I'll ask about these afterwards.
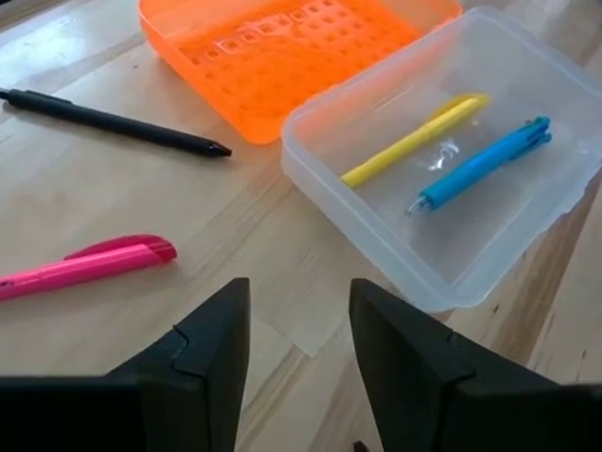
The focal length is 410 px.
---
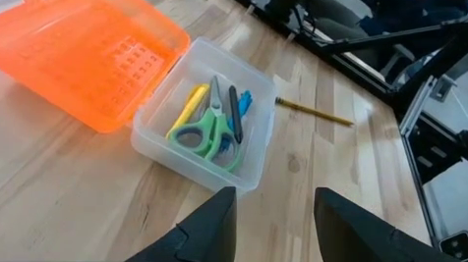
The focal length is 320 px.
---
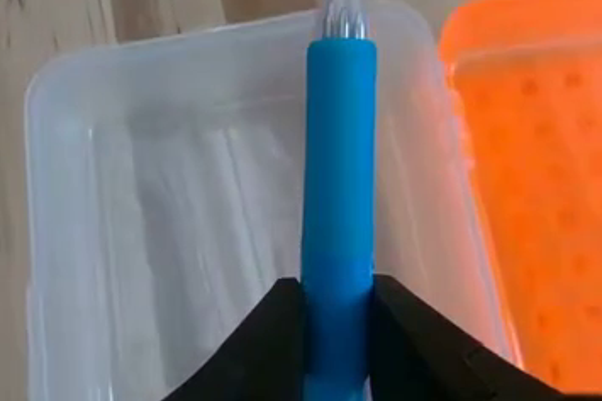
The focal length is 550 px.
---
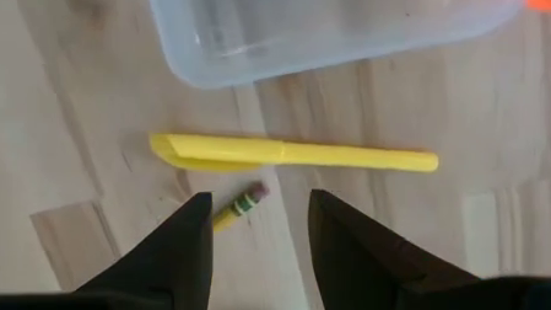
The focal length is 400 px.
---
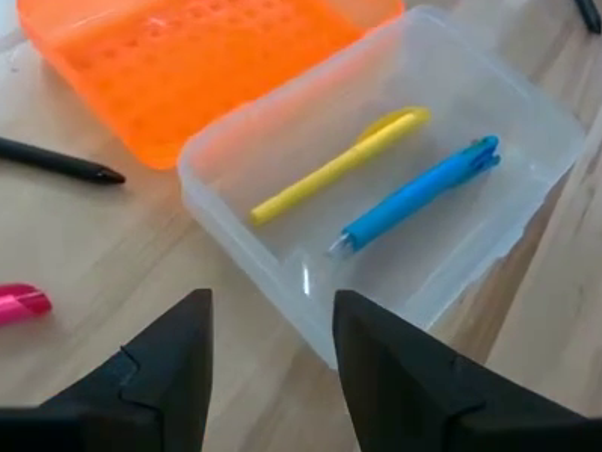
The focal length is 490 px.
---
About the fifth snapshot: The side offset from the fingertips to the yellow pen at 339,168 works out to 4.7 cm to the right.
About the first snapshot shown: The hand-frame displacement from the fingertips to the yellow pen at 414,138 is 8.4 cm to the right, 2.1 cm up and 17.0 cm forward.
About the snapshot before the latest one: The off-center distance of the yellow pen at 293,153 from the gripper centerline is 2.4 cm to the right.
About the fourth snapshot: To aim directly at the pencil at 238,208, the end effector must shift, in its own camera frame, down.
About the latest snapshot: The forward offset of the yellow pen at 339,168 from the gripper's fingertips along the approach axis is 17.2 cm.
